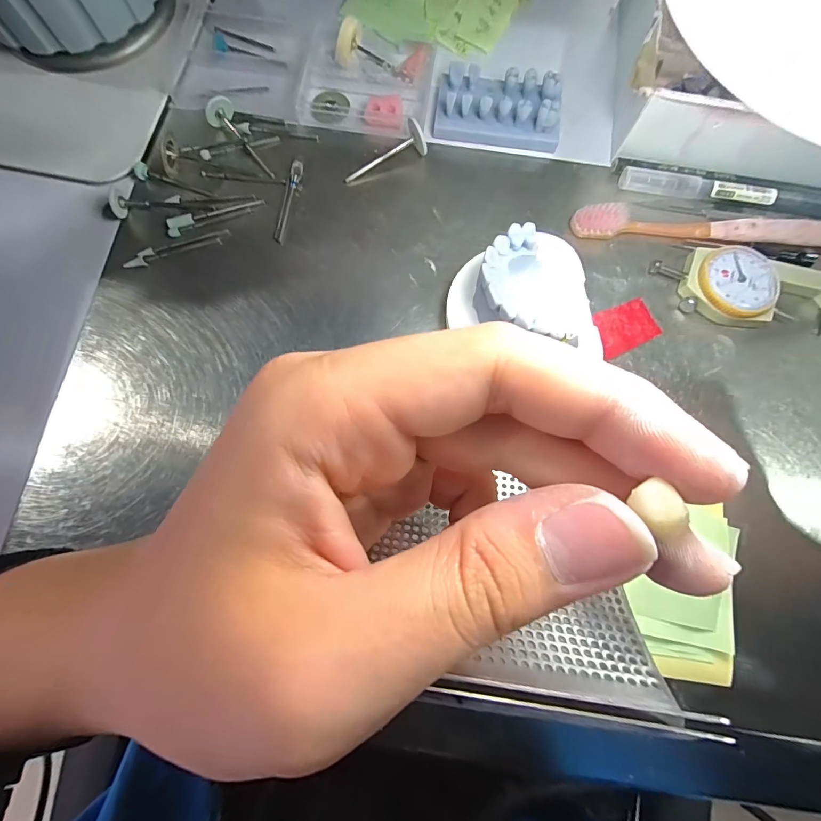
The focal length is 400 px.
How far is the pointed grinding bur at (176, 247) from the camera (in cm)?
20.4
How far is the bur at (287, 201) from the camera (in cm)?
21.2
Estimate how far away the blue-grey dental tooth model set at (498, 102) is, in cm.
22.1
